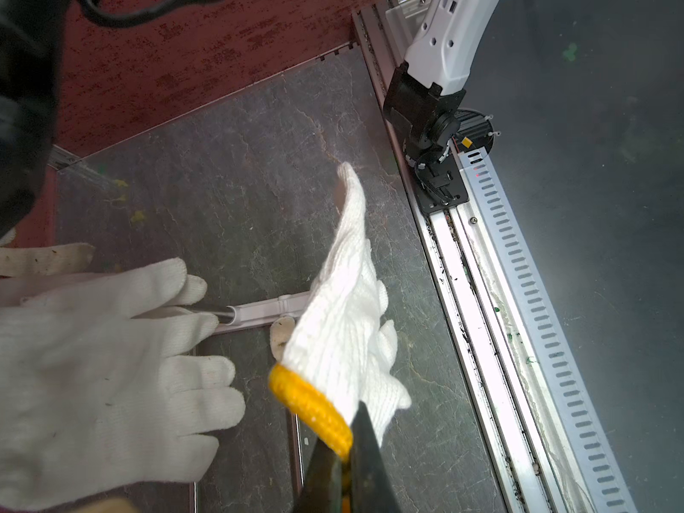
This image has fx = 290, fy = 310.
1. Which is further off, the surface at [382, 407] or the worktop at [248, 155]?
The worktop at [248, 155].
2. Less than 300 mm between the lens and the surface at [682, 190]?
No.
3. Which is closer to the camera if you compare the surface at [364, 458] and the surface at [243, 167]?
The surface at [364, 458].
